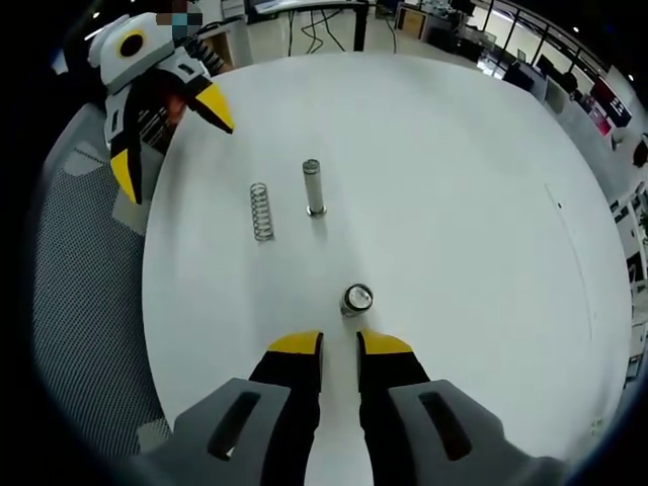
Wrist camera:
**Work out how much farther the spot at x=411, y=206 lies from the camera than the spot at x=266, y=284 does. Answer in millimetres.**
29

**More than 300 millimetres between the camera and the spot at x=367, y=171? (Y/N)**
N

**Guess how far the spot at x=198, y=217 is from the lens. Answer in millimetres.**
183

**If you stretched a string from the spot at x=331, y=198 straight to the spot at x=198, y=217, how long would it be in millimetres?**
133

**distance the spot at x=411, y=206 and the spot at x=384, y=185
Answer in millimetres.**
33

**how far away is the spot at x=266, y=78 from the camera in this shot
Answer in millimetres.**
301

**Camera-to-spot at x=384, y=185 range in millimetres?**
197

